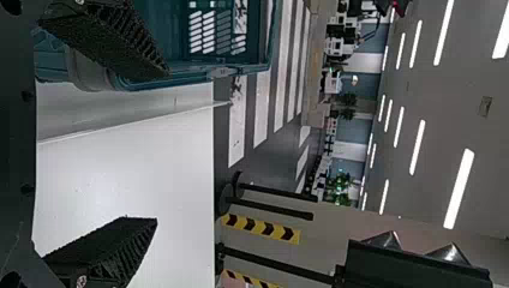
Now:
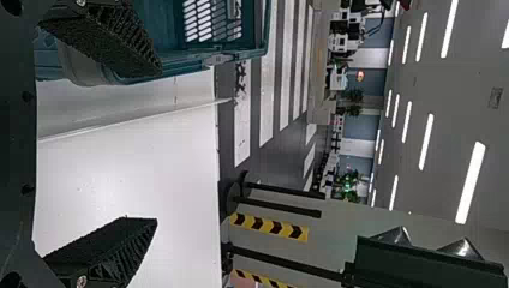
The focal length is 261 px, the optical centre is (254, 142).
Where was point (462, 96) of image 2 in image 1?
[453, 104]
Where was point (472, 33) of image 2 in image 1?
[464, 42]
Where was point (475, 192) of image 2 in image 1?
[463, 198]
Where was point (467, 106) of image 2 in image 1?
[458, 113]
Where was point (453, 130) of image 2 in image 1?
[443, 136]
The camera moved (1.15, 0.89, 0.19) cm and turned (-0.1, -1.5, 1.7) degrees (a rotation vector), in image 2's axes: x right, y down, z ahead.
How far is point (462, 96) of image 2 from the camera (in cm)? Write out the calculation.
Match in image 1: (453, 104)
Lens distortion: small
With the camera's turn undone = (453, 104) rotated by (0.1, 1.5, -1.7) degrees = (463, 97)
Parallax in x = 463 − 462 = 1 px, too small to triangulate
Depth ≈ 409.8 cm
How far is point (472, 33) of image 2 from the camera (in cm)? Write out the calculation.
Match in image 1: (464, 42)
Lens distortion: small
With the camera's turn undone = (464, 42) rotated by (0.1, 1.5, -1.7) degrees = (472, 33)
Parallax in x = 472 − 472 = 0 px, too small to triangulate
Depth ≈ 406.2 cm
